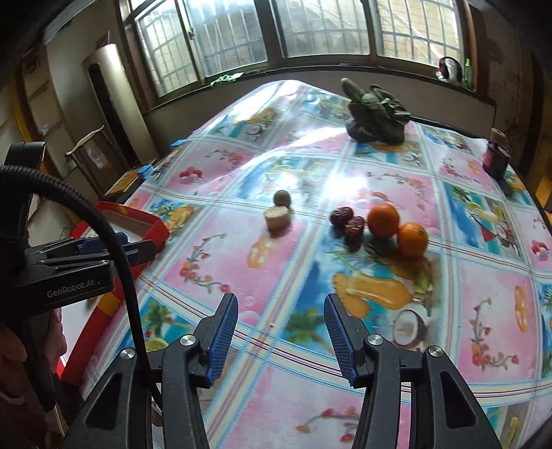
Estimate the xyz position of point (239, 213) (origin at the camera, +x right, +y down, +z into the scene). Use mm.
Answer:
(-48, -40, 264)

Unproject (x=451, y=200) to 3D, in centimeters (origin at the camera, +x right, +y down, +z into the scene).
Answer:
(23.5, -6.1, 21.2)

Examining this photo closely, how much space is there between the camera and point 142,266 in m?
0.229

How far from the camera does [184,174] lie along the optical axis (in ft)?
1.149

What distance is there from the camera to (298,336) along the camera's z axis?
0.155 m

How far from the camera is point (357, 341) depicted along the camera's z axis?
76 millimetres

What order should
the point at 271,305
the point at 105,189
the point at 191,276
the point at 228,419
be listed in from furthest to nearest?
the point at 105,189 > the point at 191,276 > the point at 271,305 > the point at 228,419

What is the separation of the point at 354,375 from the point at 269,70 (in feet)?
4.802

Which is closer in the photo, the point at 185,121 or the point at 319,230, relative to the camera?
the point at 319,230

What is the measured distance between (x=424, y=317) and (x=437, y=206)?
152mm

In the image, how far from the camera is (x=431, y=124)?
396 millimetres

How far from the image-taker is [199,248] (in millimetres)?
237

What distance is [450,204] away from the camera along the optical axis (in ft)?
0.684

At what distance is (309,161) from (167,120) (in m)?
1.813

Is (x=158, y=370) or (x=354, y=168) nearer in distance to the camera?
(x=158, y=370)

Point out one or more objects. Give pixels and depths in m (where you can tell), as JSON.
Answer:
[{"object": "dark green leafy vegetable", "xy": [374, 116], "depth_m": 0.314}, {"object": "brown round fruit", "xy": [282, 199], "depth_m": 0.238}, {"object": "pale chunk", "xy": [277, 218], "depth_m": 0.223}, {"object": "dark jar", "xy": [495, 157]}]

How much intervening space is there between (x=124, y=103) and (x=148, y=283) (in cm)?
194.6

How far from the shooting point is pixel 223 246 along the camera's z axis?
0.232m
